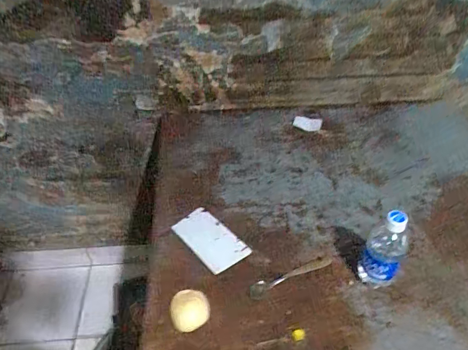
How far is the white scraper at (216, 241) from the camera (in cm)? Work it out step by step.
Opposite edges: (188, 215), (234, 264)
Real span ≈ 13.5 cm
Span in the image = √((234 − 188)² + (264 − 215)²) = 67 px
Focal length ≈ 400 px
Distance = focal length × real span / span in the image = 400 × 13.5 / 67 = 80.6 cm
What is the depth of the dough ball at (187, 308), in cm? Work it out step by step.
Opposite edges: (190, 289), (190, 332)
Real span ≈ 7.3 cm
Span in the image = 332 − 289 = 43 px
Distance = focal length × real span / span in the image = 400 × 7.3 / 43 = 67.9 cm
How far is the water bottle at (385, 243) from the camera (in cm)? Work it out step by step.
Opposite edges: (402, 211), (369, 284)
Real span ≈ 13.6 cm
Span in the image = √((402 − 369)² + (284 − 211)²) = 80 px
Distance = focal length × real span / span in the image = 400 × 13.6 / 80 = 68.0 cm
